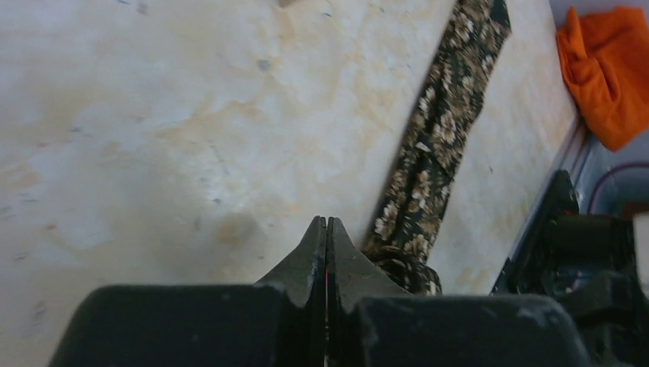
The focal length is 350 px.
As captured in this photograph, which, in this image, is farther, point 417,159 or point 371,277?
point 417,159

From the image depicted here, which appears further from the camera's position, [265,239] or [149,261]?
[265,239]

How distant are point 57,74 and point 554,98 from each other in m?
0.513

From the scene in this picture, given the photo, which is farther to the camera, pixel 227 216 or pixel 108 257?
pixel 227 216

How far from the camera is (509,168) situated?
350mm

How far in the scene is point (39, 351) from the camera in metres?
0.118

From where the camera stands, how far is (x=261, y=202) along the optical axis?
6.81 inches

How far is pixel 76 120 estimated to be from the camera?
0.127 meters

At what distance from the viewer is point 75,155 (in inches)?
4.96

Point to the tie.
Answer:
(441, 125)

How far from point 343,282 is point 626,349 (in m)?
0.173

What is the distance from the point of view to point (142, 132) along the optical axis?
0.460 ft

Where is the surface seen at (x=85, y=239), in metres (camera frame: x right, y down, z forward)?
(-0.089, 0.021, 0.127)

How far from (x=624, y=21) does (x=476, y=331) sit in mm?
619

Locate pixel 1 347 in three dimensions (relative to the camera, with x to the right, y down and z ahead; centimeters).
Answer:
(-10.5, 5.3, 11.2)

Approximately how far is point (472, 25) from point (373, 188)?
0.186m

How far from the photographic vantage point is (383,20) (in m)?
0.238

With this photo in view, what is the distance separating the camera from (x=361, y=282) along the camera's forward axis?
0.278 feet
